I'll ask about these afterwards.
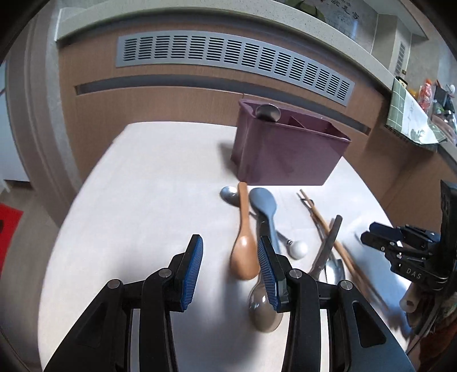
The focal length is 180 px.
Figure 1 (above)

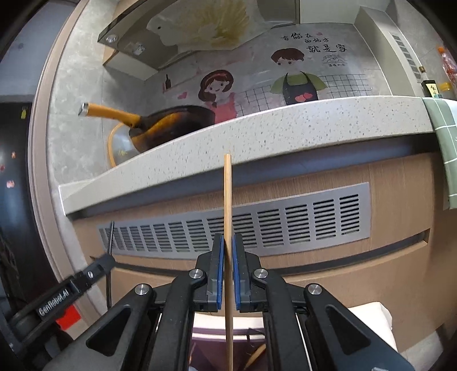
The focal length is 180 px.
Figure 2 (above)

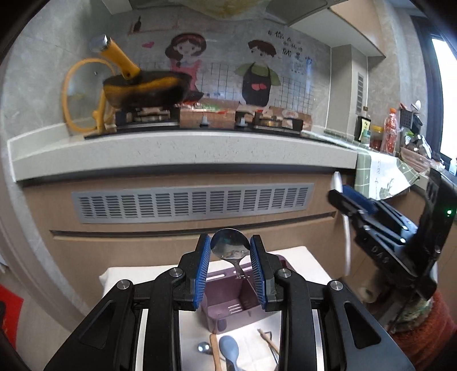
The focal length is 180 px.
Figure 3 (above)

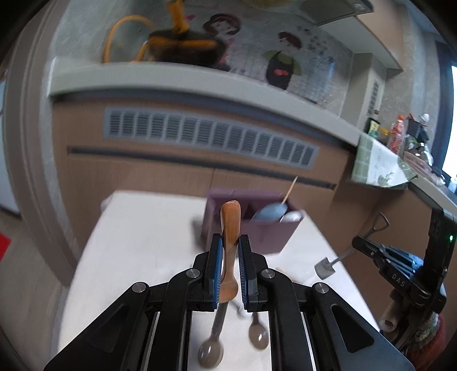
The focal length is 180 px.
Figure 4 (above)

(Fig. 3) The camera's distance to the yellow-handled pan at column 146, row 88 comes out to 0.361m.
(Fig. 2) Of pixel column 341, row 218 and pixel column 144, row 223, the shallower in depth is pixel column 341, row 218.
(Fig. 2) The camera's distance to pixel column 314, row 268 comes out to 0.225m.
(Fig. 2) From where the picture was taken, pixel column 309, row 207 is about 0.208m away.
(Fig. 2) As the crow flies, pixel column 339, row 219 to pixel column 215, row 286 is 0.198m.
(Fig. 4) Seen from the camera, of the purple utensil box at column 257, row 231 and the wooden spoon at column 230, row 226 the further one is the purple utensil box.
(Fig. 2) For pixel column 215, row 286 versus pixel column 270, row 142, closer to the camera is pixel column 215, row 286.
